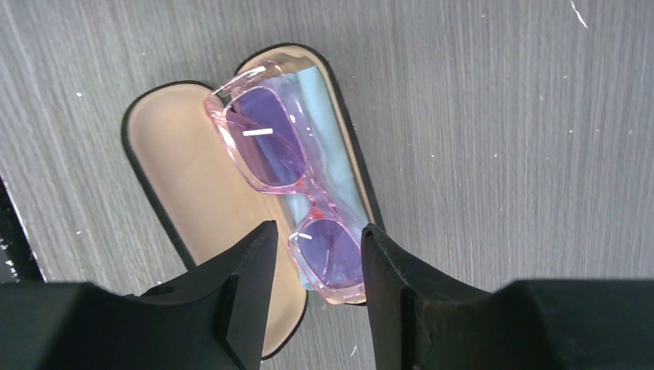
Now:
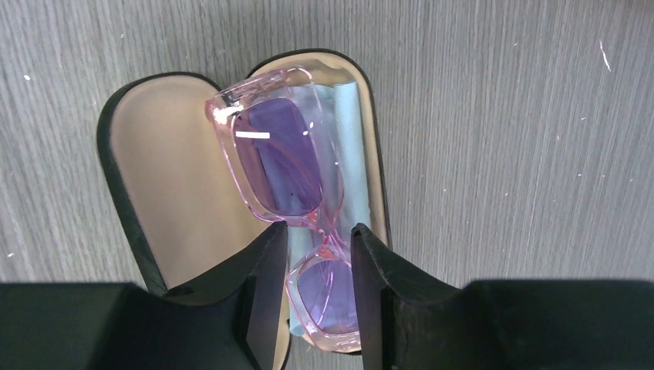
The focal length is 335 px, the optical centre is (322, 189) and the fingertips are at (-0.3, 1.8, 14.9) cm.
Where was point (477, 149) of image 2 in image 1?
[460, 116]
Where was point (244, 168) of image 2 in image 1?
[239, 150]
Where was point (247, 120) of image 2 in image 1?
[240, 112]
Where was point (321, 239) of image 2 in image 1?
[311, 202]
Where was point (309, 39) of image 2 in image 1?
[291, 36]
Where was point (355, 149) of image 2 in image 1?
[328, 124]
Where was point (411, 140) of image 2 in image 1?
[394, 113]
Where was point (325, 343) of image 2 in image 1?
[335, 298]
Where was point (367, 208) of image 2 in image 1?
[349, 173]
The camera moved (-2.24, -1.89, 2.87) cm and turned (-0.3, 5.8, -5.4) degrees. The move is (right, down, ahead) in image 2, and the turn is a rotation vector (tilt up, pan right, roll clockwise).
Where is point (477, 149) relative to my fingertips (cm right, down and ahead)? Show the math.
In image 1: (460, 116)
Lens distortion: small
Without the rotation = (460, 116) rotated by (0.3, -5.8, 5.4) degrees = (428, 128)
Parallax in x = 428 - 477 = -49 px
Pixels from centre = 428 - 322 = 106 px
Depth = (focal length × move right - pixels from centre × move ahead) / parallax = (335 × (-2.24) - 106 × 2.87) / (-49) = (-750.4 - 304.22) / (-49) = -1054.62 / (-49) = 21.5 cm
Right of the camera = (x - centre x) × depth / focal length = (477 - 322) × 21.5 / 335 = 9.9 cm
Down from the camera = (y - centre y) × depth / focal length = (149 - 189) × 21.5 / 335 = -2.6 cm
Offset = (right, down, depth) - fingertips = (9.9, -2.6, 21.5) - (-0.3, 1.8, 14.9) = (10.2, -4.4, 6.6) cm
Between the fingers? no
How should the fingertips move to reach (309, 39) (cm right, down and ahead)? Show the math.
In image 1: (291, 36)
Lens distortion: small
Without the rotation = (291, 36) rotated by (0.3, -5.8, 5.4) degrees = (271, 28)
Parallax in x = 271 - 309 = -38 px
Pixels from centre = 271 - 322 = -51 px
Depth = (focal length × move right - pixels from centre × move ahead) / parallax = (335 × (-2.24) - (-51) × 2.87) / (-38) = (-750.4 - (-146.37)) / (-38) = -604.03 / (-38) = 15.9 cm
Right of the camera = (x - centre x) × depth / focal length = (309 - 322) × 15.9 / 335 = -0.6 cm
Down from the camera = (y - centre y) × depth / focal length = (39 - 189) × 15.9 / 335 = -7.1 cm
Offset = (right, down, depth) - fingertips = (-0.6, -7.1, 15.9) - (-0.3, 1.8, 14.9) = (-0.3, -8.9, 1.0) cm
Between the fingers? no
